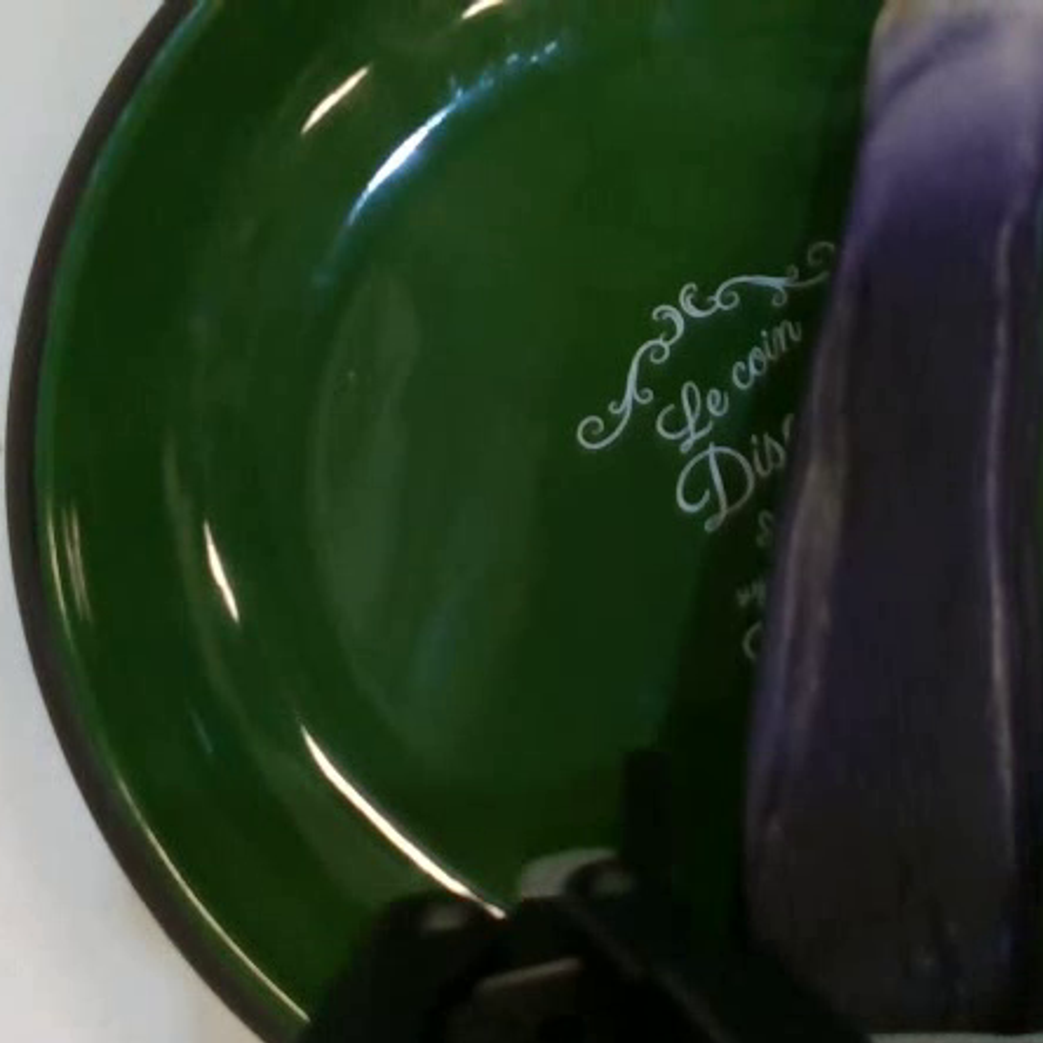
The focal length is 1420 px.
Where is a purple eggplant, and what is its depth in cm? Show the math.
Pixel: (898, 741)
Endpoints: (782, 510), (1036, 517)
Apparent size = √((1036 − 782)² + (517 − 510)²) = 254 px
True size ≈ 3.4 cm
Depth = focal length × true size / apparent size = 1420 × 3.4 / 254 = 19.0 cm
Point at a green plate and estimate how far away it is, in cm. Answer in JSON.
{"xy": [391, 492], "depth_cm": 23.2}
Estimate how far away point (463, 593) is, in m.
0.23
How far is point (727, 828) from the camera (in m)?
0.22
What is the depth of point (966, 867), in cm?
17.5
